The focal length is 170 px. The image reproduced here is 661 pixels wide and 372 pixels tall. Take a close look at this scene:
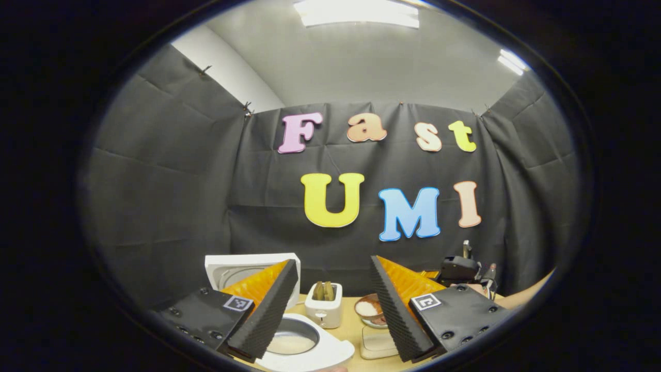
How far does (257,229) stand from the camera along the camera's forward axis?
0.891m

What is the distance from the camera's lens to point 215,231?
2.566 feet

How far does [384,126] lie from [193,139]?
1.175 m

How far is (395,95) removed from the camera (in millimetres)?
2232

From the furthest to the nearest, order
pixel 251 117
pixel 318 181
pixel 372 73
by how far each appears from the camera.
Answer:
pixel 372 73
pixel 251 117
pixel 318 181

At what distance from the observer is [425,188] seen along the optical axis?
2.573 feet

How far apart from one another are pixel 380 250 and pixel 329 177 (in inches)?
20.91

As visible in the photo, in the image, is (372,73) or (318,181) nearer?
(318,181)

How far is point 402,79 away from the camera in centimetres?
184.9

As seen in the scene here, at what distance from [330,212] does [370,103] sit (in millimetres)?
913

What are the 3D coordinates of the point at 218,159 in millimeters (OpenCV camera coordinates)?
(-727, -206, 876)

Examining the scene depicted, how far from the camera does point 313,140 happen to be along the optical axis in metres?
1.019

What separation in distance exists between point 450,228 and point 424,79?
2500 mm

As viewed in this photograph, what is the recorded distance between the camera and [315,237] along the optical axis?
84.6 cm

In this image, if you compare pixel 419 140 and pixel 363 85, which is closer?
pixel 419 140

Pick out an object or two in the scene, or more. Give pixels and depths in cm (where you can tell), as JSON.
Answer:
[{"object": "white rice cooker", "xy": [310, 353]}, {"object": "cream toaster", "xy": [323, 309], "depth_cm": 43.9}, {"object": "wooden spoon", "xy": [367, 309]}]

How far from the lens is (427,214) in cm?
75.4

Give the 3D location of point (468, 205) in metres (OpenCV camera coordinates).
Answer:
(0.789, 0.117, 0.700)
